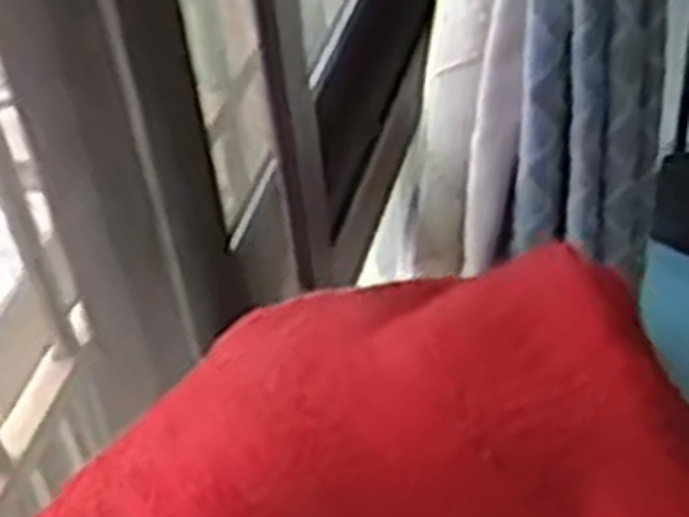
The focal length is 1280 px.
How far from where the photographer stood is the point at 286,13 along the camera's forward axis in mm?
657

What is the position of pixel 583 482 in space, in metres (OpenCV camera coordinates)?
(0.044, 0.041, 0.231)

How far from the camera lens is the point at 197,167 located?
619 mm

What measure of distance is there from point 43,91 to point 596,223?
426mm

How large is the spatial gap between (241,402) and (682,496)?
0.092 meters

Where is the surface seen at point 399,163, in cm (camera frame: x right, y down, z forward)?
(4.5, -7.6, 103.4)

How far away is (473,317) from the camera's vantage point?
24.8 cm

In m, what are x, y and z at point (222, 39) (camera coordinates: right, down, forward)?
(-0.060, -0.108, 0.654)

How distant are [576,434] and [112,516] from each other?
0.351ft

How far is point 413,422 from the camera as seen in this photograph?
0.242m

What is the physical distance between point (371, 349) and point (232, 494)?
0.040 m

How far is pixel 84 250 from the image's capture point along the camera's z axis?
0.598 metres

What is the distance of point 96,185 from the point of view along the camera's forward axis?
1.886 feet

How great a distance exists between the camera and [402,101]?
1002 millimetres

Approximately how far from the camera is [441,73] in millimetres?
866

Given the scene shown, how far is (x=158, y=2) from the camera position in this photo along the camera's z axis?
1.812ft

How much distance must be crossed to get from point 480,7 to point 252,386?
1.847ft

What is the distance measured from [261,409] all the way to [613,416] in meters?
0.073
